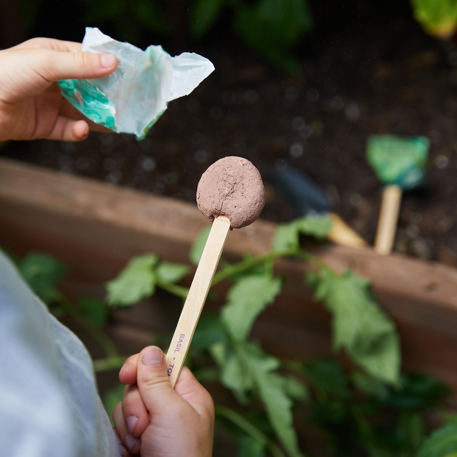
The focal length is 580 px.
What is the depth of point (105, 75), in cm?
36.5
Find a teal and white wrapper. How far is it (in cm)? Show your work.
Position in the image: (133, 84)
Edges: (64, 96), (213, 68)
Size in pixels = sqrt((213 - 64)^2 + (96 - 68)^2) = 152 px
Real size ≈ 9.7 cm
Distance = focal length * real size / size in pixels = 580 * 9.7 / 152 = 37.0 cm
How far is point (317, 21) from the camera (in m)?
0.475
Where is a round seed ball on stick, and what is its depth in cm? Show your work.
Position in the image: (226, 213)
Edges: (171, 384), (242, 158)
Size in pixels = sqrt((242 - 171)^2 + (384 - 158)^2) = 237 px
Real size ≈ 13.2 cm
Distance = focal length * real size / size in pixels = 580 * 13.2 / 237 = 32.3 cm
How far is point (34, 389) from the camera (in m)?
0.249
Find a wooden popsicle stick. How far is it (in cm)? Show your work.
Position in the image: (196, 296)
Edges: (171, 385), (224, 215)
Size in pixels = sqrt((224 - 171)^2 + (385 - 215)^2) = 178 px
Real size ≈ 9.8 cm
Distance = focal length * real size / size in pixels = 580 * 9.8 / 178 = 31.9 cm
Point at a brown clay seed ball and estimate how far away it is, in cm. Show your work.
Position in the image: (231, 191)
Edges: (207, 169), (259, 215)
Size in pixels = sqrt((259 - 207)^2 + (215 - 169)^2) = 69 px
Real size ≈ 3.9 cm
Distance = focal length * real size / size in pixels = 580 * 3.9 / 69 = 32.8 cm
